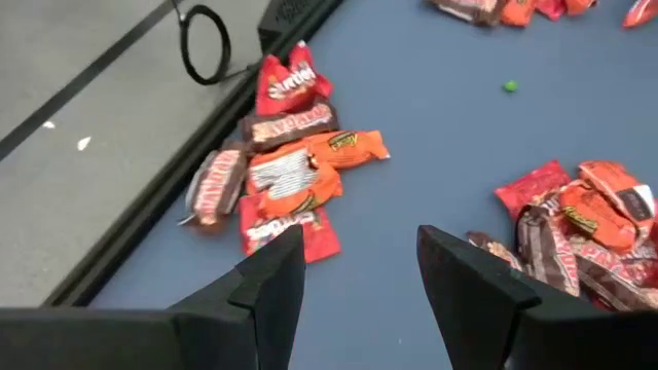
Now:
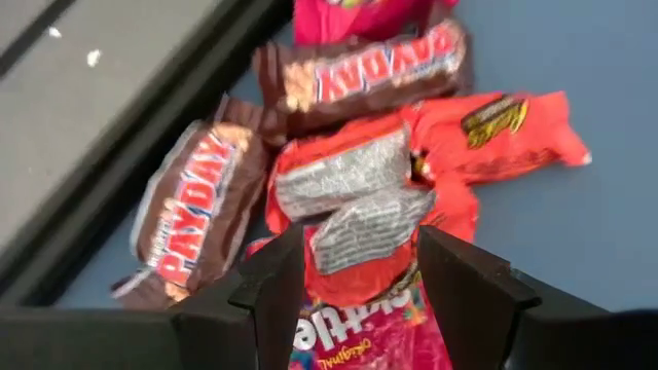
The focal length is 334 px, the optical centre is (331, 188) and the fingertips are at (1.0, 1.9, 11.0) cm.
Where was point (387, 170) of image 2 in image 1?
[298, 163]
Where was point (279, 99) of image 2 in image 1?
[250, 138]
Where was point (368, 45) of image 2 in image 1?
[287, 115]
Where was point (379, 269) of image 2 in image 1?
[295, 198]
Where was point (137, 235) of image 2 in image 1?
[189, 197]
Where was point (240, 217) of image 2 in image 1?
[235, 186]
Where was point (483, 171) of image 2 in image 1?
[340, 161]
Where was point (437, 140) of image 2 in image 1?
[318, 149]
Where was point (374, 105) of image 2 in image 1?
[292, 137]
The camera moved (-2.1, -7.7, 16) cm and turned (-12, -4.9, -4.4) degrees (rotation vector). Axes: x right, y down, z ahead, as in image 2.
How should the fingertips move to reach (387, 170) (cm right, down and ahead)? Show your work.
Same point in image 1: (298, 163)
Lens distortion: small
Corrected for the turn = (298, 163) rotated by (12, 4.9, 4.4) degrees = (331, 89)
Disparity in y = 89 - 170 = -81 px
Pixels from centre = 89 - 188 = -99 px
Depth = (focal length × move down - pixels from centre × move ahead) / disparity = (334 × (-7.7) - (-99) × 16) / (-81) = (-2571.8 - (-1584)) / (-81) = -987.8 / (-81) = 12.2 cm
Right of the camera = (x - centre x) × depth / focal length = (387 - 331) × 12.2 / 334 = 2.0 cm
Down from the camera = (y - centre y) × depth / focal length = (170 - 188) × 12.2 / 334 = -0.7 cm
Offset = (right, down, depth) - fingertips = (2.0, -0.7, 12.2) - (1.0, 1.9, 11.0) = (1.0, -2.6, 1.2) cm
Between the fingers? no
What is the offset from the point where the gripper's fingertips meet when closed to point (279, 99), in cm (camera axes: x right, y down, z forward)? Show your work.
Same point in image 1: (250, 138)
Lens distortion: small
Corrected for the turn = (250, 138) rotated by (12, 4.9, 4.4) degrees = (283, 59)
Disparity in y = 59 - 99 = -40 px
Pixels from centre = 59 - 188 = -129 px
Depth = (focal length × move down - pixels from centre × move ahead) / disparity = (334 × (-7.7) - (-129) × 16) / (-40) = (-2571.8 - (-2064)) / (-40) = -507.8 / (-40) = 12.7 cm
Right of the camera = (x - centre x) × depth / focal length = (279 - 331) × 12.7 / 334 = -2.0 cm
Down from the camera = (y - centre y) × depth / focal length = (99 - 188) × 12.7 / 334 = -3.4 cm
Offset = (right, down, depth) - fingertips = (-2.0, -3.4, 12.7) - (1.0, 1.9, 11.0) = (-3.0, -5.3, 1.7) cm
Between the fingers? no
